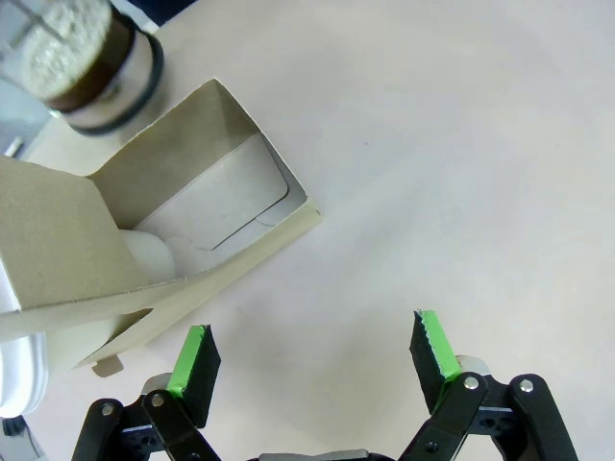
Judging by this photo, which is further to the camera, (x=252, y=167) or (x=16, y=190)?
(x=252, y=167)

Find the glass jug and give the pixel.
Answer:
[97, 67]

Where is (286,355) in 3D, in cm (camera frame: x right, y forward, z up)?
(-1.5, 24.1, -8.7)

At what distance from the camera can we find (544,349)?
21.2cm

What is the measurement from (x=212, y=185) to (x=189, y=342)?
6.35 inches

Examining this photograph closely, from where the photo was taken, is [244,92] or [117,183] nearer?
[117,183]

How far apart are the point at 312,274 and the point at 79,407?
27.6 centimetres

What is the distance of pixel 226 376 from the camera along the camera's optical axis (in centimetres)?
24.6

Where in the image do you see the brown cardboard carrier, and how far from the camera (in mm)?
[222, 192], 258 mm

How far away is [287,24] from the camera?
0.864ft

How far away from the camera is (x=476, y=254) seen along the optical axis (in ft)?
0.744

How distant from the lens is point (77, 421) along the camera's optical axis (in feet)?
0.871

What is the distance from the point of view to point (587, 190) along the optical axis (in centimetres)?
21.5

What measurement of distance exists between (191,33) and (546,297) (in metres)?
0.379

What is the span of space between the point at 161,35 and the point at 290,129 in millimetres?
178

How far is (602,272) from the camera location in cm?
20.7

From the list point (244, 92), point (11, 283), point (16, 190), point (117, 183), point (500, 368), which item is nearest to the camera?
point (11, 283)

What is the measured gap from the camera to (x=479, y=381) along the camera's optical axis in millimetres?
86

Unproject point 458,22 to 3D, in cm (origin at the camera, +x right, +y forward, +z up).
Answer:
(13.1, 24.1, 18.4)
